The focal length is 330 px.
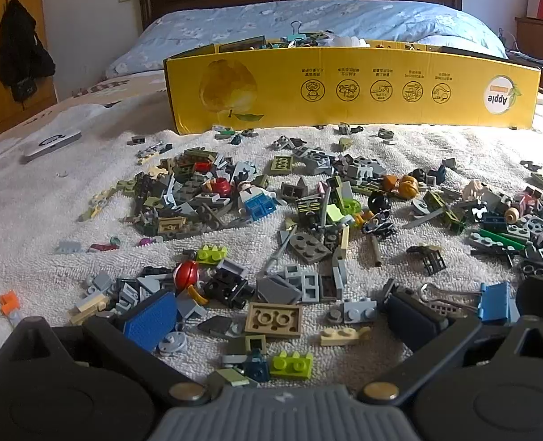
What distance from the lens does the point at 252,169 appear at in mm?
257

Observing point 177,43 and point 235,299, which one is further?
point 177,43

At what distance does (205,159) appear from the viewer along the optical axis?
279 mm

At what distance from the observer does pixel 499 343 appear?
74 millimetres

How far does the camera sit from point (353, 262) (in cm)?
17.5

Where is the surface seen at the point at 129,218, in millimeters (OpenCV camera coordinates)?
(-100, -1, 219)

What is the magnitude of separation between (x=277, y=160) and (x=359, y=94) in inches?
6.19

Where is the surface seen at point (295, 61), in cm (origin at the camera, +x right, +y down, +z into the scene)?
(2.5, -17.2, 33.2)

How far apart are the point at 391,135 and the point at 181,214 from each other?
0.726 ft

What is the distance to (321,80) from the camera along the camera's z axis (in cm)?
34.5

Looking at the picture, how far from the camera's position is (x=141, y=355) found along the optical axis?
73mm

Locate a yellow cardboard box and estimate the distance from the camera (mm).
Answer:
[351,87], 350 mm

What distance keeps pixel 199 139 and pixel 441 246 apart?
0.840 feet

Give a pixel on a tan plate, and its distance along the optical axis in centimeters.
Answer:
(273,319), 14.3 centimeters

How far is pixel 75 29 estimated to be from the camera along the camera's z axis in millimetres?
1901

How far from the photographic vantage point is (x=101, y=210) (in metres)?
0.225

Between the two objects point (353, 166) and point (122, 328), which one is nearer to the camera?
point (122, 328)

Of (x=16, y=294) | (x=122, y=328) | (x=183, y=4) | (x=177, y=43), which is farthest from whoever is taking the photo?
(x=183, y=4)

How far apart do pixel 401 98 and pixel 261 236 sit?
0.278 meters
